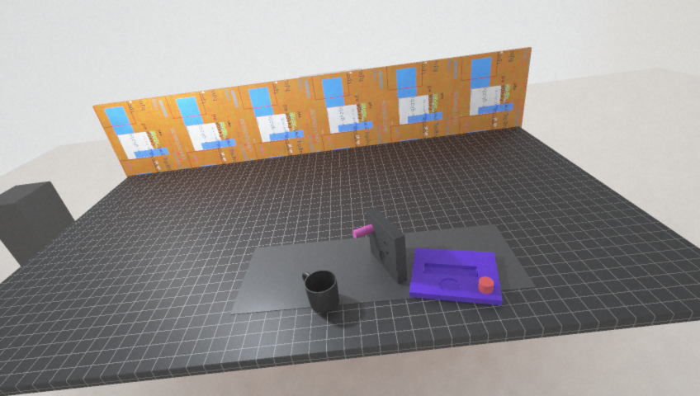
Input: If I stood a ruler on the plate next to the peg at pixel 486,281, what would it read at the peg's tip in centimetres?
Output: 2.1
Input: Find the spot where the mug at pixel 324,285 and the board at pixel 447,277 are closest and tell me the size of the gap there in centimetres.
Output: 15.7
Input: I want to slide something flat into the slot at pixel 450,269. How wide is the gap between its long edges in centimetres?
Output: 3.6
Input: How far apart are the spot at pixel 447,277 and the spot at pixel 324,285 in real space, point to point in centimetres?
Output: 28.2
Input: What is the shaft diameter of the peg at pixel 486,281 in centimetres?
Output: 2.9
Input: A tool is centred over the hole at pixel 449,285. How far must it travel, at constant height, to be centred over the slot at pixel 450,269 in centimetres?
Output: 5.1
